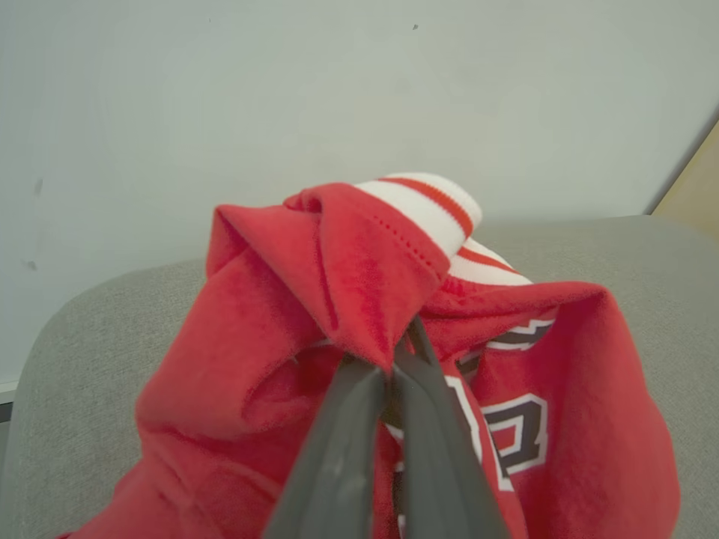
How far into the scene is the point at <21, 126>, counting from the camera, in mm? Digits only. 341
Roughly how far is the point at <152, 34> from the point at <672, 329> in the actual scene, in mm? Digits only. 527
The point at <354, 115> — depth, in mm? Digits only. 427
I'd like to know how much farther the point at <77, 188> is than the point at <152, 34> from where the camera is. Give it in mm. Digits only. 56
